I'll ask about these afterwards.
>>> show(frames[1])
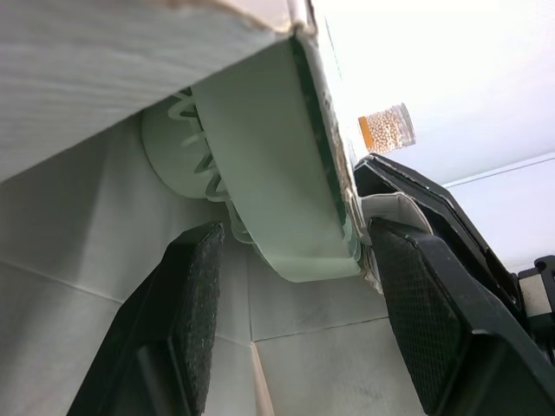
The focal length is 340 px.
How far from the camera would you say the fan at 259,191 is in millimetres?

86 millimeters

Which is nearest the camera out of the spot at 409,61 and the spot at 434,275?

the spot at 434,275

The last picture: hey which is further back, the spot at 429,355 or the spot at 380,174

the spot at 380,174

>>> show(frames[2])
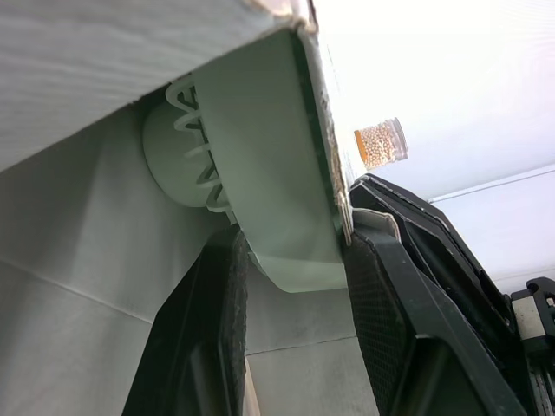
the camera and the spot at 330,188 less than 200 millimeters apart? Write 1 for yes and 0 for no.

1

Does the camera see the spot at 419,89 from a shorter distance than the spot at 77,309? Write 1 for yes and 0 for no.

0

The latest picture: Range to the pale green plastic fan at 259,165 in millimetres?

78 millimeters

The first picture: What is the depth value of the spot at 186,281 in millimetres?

69 millimeters

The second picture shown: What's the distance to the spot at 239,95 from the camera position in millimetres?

71 millimeters

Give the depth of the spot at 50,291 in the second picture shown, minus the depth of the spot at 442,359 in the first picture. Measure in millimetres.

22 millimeters

